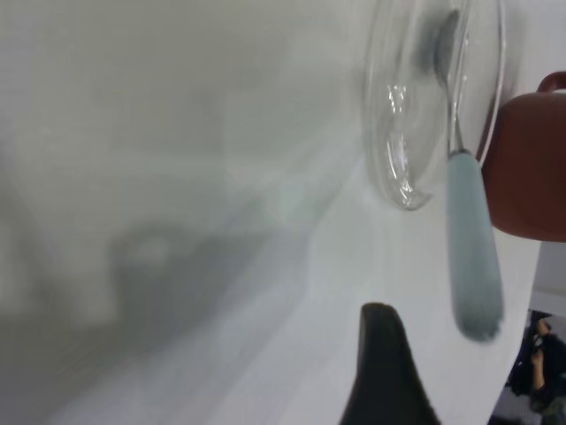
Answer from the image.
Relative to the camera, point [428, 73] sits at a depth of 22 cm.
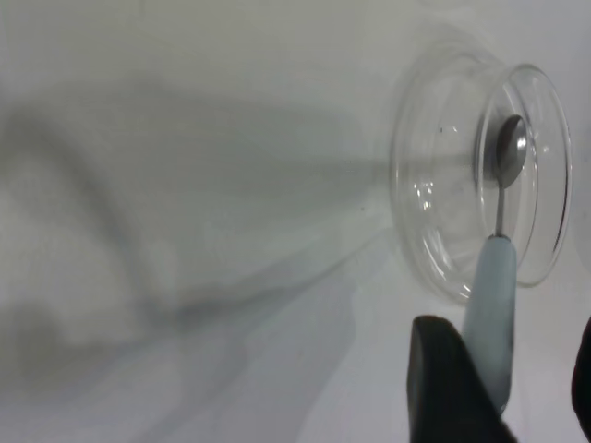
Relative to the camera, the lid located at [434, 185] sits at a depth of 19 cm.
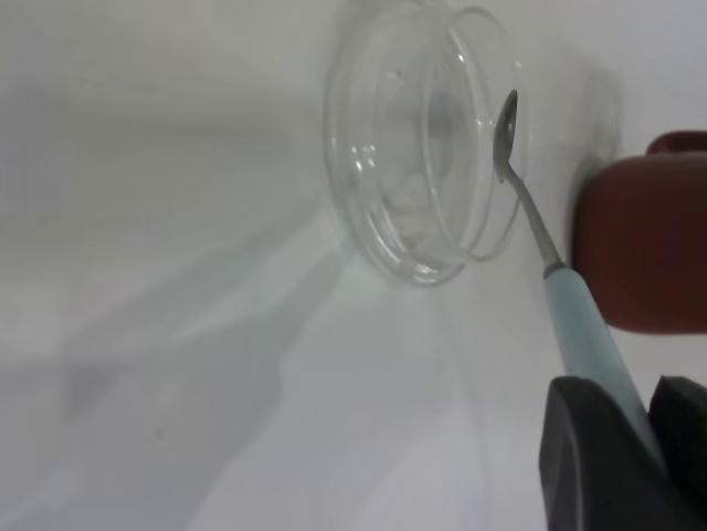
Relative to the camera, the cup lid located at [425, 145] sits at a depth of 22 cm.
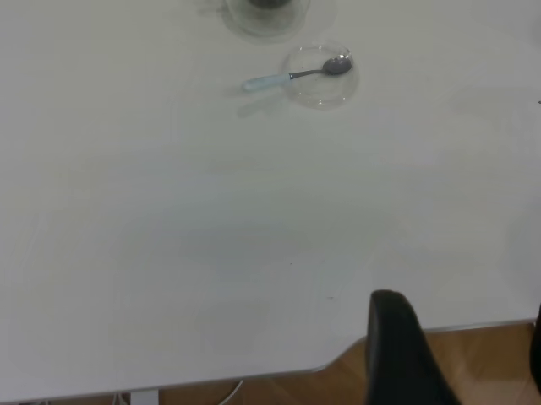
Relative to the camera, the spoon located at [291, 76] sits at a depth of 58 cm.
